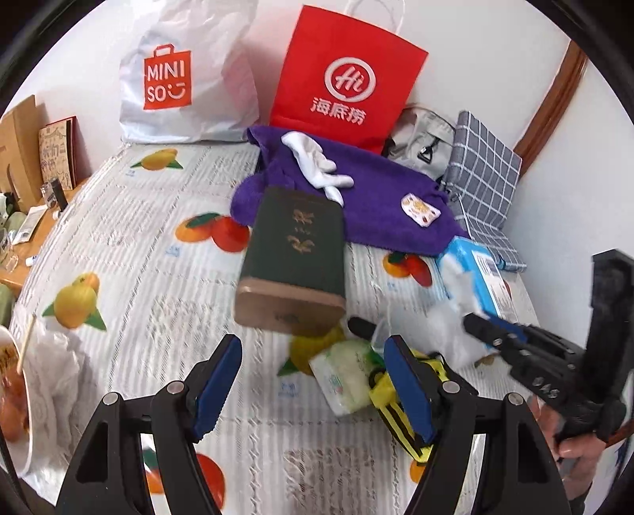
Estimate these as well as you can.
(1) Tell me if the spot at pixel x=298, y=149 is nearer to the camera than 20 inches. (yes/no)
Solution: yes
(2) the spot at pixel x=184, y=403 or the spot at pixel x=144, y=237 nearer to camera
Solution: the spot at pixel x=184, y=403
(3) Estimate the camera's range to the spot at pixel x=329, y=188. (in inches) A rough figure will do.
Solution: 12 inches
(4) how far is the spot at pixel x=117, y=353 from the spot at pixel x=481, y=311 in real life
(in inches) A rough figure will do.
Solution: 13 inches
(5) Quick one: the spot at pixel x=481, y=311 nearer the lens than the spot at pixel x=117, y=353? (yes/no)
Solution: no
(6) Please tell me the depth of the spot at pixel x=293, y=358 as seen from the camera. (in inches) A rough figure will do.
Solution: 8 inches
